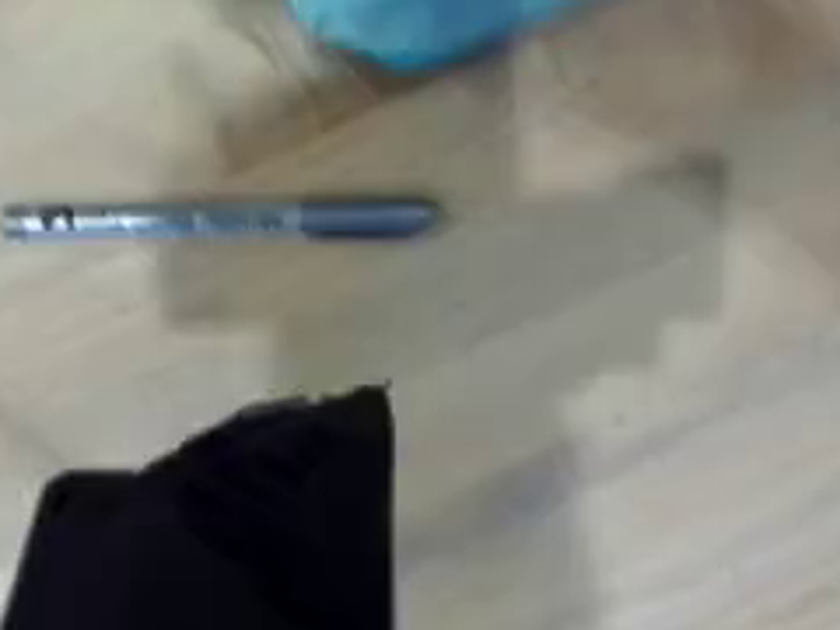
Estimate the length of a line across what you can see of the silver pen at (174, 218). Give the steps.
Real size ≈ 14.5 cm
Edges: (1, 218), (439, 218)
Size in pixels = 439 − 1 = 438 px
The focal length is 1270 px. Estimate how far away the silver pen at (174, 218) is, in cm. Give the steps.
Distance = focal length × real size ÷ size in pixels = 1270 × 14.5 ÷ 438 = 42.0 cm
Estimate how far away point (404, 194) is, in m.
0.44
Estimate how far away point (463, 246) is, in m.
0.44
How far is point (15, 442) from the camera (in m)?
0.44
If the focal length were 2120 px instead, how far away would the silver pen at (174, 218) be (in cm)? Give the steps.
Distance = focal length × real size ÷ size in pixels = 2120 × 14.5 ÷ 438 = 70.2 cm
